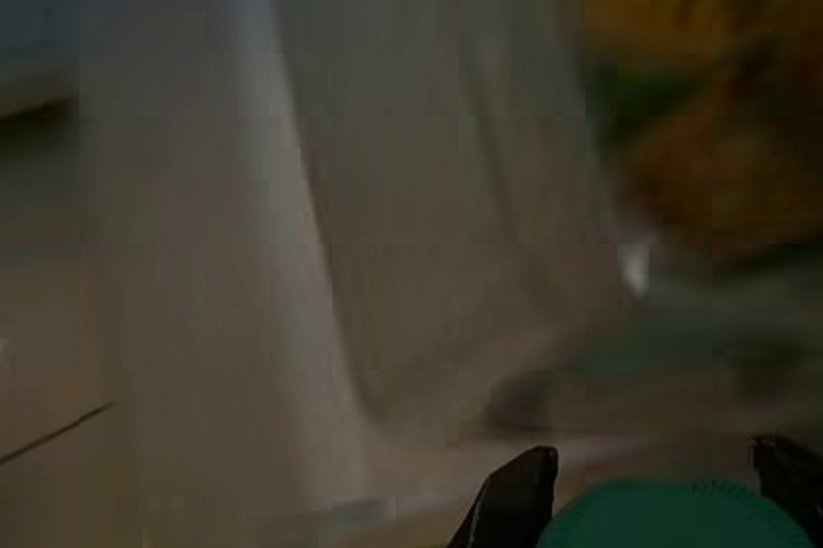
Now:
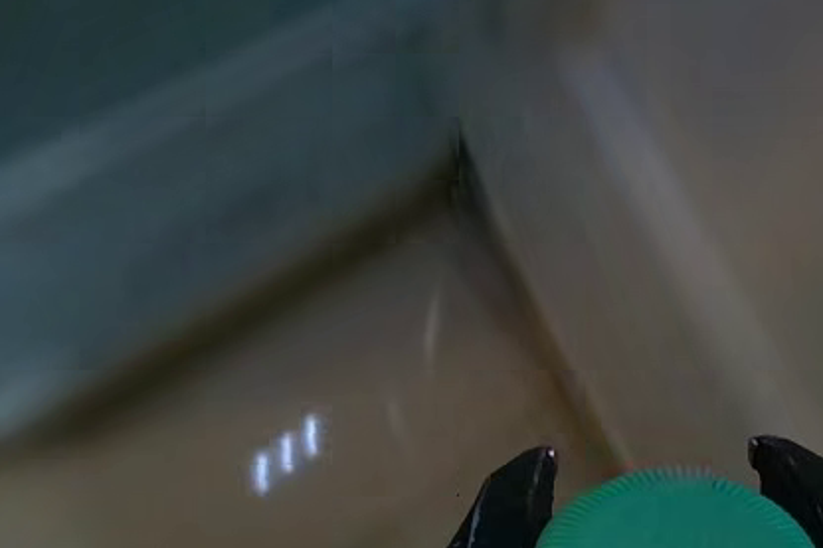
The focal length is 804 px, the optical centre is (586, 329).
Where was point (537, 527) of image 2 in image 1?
on the gripper
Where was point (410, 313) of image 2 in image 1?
[82, 195]
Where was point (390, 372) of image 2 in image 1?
[43, 256]
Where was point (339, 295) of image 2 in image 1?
out of view
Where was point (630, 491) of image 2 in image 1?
on the gripper
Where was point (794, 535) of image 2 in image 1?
on the gripper
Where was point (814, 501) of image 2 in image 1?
on the gripper
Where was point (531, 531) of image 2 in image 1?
on the gripper
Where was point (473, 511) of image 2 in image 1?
on the gripper
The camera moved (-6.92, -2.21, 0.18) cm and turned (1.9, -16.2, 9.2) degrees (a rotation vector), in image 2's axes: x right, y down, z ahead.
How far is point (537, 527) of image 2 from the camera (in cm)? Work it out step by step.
Same point in image 1: it moves with the camera, so can't triangulate
Depth ≈ 8.7 cm
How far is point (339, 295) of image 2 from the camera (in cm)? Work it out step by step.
Same point in image 1: out of view, so can't triangulate
Depth ≈ 81.8 cm
